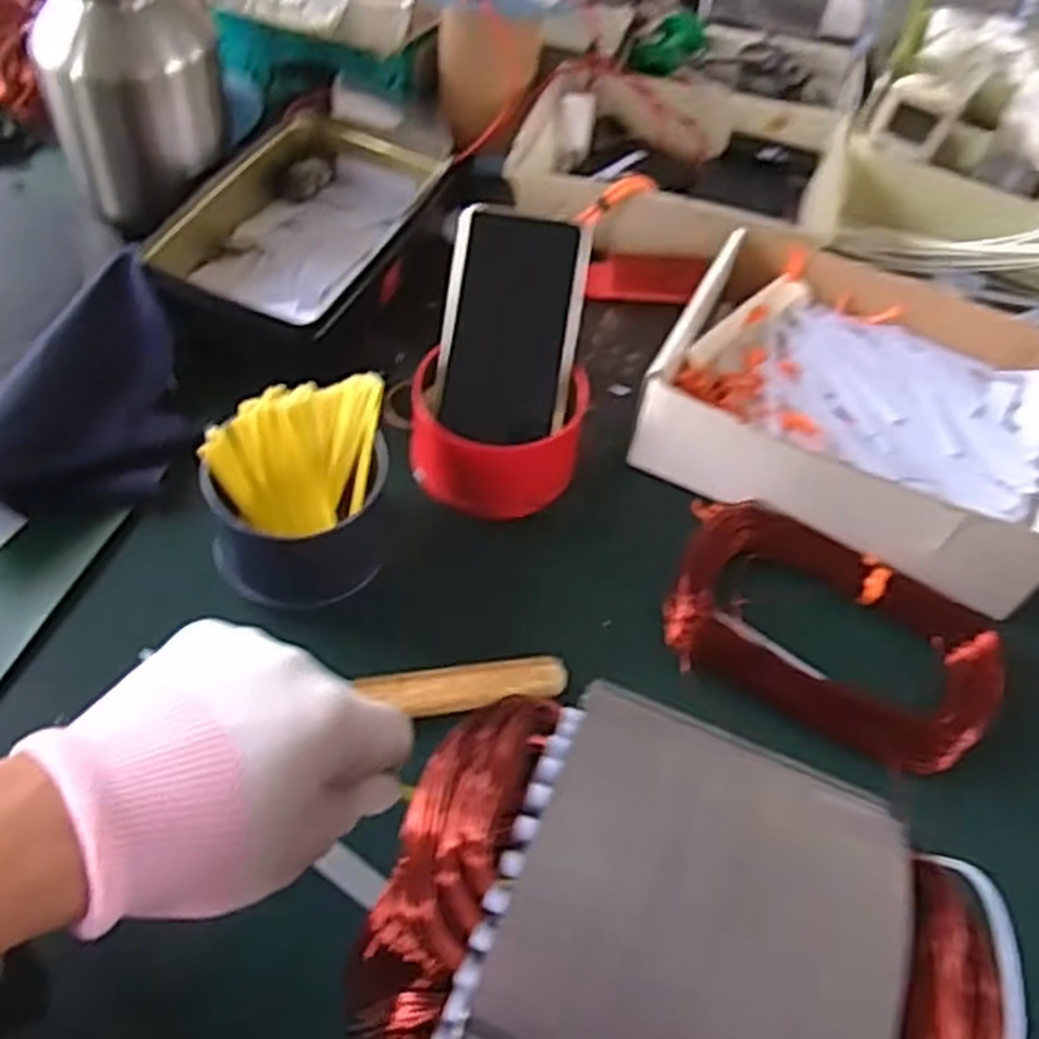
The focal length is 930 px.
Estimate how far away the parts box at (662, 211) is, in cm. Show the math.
Edge pixels: (504, 174), (796, 228)
Actual size ≈ 23.5 cm
Apparent size = √((796 − 504)² + (228 − 174)²) = 297 px
Distance from the camera = focal length × actual size / apparent size = 930 × 23.5 / 297 = 73.6 cm
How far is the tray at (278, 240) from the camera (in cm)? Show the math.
Edge pixels: (142, 256), (451, 156)
Actual size ≈ 24.0 cm
Apparent size = √((451 − 142)² + (256 − 156)²) = 325 px
Distance from the camera = focal length × actual size / apparent size = 930 × 24.0 / 325 = 68.7 cm
